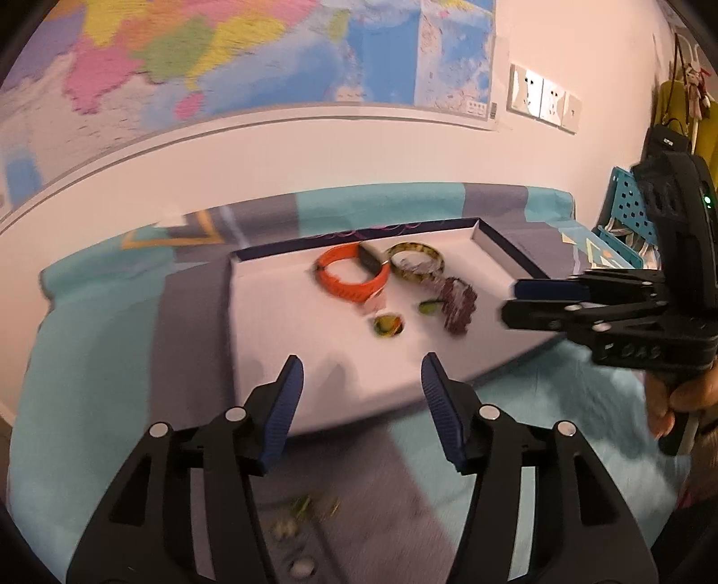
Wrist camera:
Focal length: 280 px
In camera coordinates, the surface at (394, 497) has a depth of 0.125 metres.
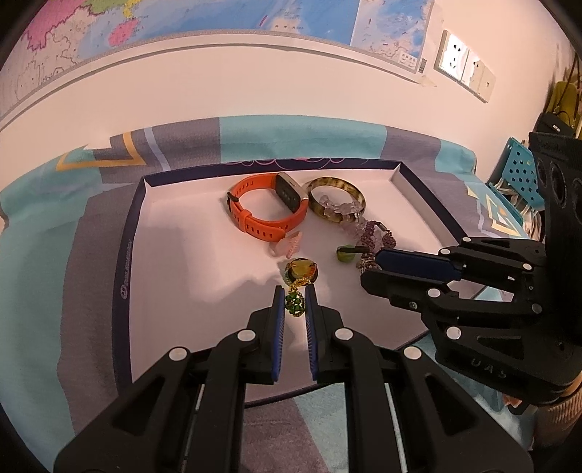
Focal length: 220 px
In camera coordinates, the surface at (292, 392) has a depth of 0.086 metres.
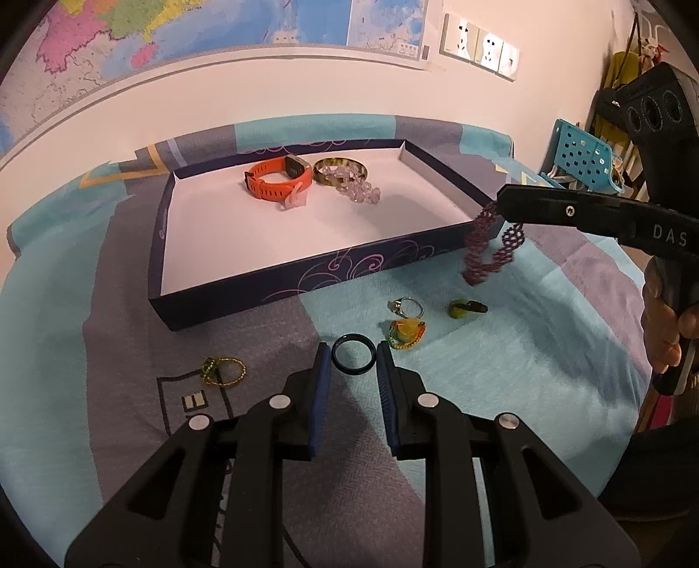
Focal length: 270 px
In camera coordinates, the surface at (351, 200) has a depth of 0.254 metres.
